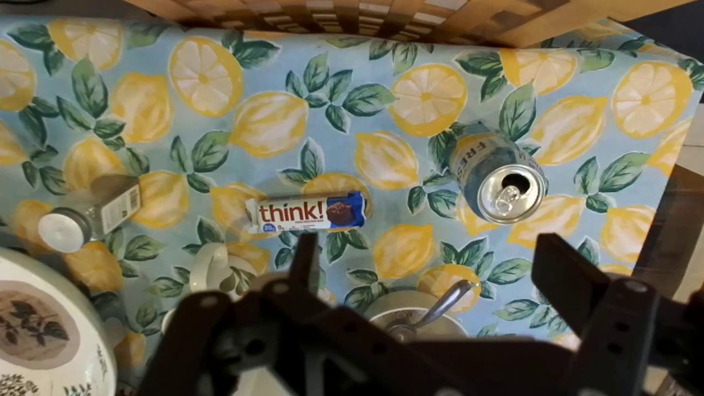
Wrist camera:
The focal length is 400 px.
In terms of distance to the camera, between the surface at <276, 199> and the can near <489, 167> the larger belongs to the surface at <276, 199>.
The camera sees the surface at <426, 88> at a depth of 41.4 centimeters.
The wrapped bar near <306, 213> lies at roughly 45.2 centimeters from the camera.
